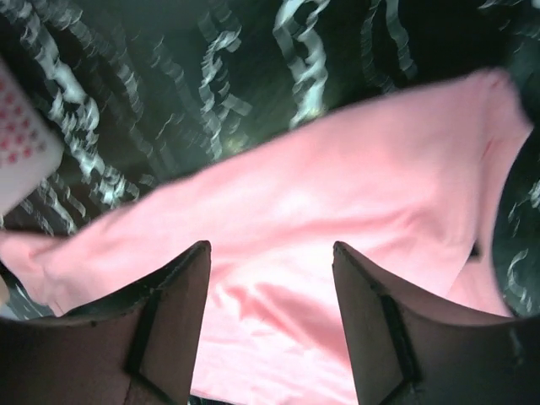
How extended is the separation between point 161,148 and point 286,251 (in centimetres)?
12.1

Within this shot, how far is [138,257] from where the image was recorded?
1.094 feet

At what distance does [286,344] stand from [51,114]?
0.289 metres

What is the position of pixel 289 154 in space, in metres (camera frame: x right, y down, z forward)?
(0.010, -0.032, 0.204)

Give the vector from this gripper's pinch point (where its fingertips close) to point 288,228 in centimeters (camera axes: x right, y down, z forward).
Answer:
(1.3, -0.4, 8.3)

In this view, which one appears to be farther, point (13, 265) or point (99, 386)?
point (13, 265)

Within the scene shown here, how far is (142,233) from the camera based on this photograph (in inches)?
12.25

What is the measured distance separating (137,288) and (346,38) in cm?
14.4

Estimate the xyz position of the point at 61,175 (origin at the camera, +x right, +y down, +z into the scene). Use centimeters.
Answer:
(-21.0, -3.1, 32.3)

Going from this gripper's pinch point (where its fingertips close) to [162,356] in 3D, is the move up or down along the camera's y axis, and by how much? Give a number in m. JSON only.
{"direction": "down", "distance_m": 0.020}

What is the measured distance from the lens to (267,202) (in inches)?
9.01

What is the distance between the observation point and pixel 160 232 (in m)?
0.298

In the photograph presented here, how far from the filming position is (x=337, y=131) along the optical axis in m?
0.184

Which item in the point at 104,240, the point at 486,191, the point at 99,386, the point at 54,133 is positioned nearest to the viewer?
the point at 99,386

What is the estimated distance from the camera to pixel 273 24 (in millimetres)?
169

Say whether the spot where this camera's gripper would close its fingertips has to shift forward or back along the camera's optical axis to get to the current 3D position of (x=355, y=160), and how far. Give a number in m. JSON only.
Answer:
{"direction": "forward", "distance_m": 0.039}

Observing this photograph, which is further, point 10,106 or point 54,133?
point 54,133

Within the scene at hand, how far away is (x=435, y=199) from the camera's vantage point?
0.177 meters

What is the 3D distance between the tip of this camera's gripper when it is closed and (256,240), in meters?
0.103

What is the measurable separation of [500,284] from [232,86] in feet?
0.641

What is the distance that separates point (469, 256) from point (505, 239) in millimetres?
20

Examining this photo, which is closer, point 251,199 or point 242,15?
point 242,15

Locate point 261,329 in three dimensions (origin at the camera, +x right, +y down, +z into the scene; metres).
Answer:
(-0.011, 0.114, 0.306)

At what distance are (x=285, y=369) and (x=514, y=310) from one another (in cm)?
21.4

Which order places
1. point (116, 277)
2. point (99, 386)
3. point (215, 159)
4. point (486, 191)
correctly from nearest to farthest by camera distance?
1. point (99, 386)
2. point (486, 191)
3. point (215, 159)
4. point (116, 277)

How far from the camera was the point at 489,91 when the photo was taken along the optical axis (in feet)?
0.477

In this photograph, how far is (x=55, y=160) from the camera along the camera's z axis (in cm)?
29.2
